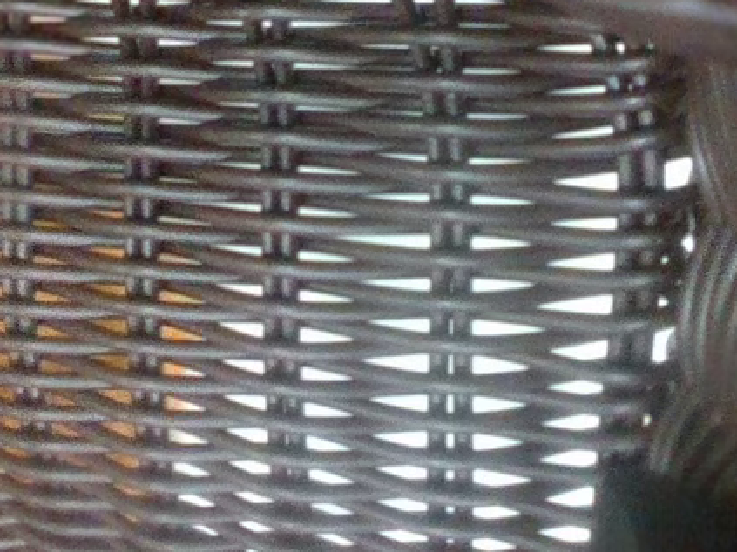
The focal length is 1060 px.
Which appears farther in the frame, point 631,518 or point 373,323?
point 373,323

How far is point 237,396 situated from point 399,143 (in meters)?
0.05

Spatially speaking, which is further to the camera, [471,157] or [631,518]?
[471,157]

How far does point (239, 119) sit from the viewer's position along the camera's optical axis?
16.9cm

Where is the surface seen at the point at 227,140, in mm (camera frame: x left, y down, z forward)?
(23, -22, 170)

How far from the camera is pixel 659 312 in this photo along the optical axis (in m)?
0.16

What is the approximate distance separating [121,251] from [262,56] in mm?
41

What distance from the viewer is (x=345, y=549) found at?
0.17m

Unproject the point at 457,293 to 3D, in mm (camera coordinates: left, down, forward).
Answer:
(-14, 3, 163)

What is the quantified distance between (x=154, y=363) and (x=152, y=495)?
0.91 inches

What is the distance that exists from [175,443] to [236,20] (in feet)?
0.23

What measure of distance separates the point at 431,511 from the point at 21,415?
7.5cm

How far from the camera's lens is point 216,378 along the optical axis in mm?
177

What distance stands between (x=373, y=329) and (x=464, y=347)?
1.5 centimetres

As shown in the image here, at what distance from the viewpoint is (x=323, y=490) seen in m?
0.17

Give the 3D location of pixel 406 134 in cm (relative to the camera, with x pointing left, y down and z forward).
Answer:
(-0.6, -2.2, 16.2)

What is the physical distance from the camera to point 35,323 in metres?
0.18

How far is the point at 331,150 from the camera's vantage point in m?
0.17

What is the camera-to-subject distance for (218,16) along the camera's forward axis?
16.9 cm

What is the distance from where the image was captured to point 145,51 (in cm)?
17.3
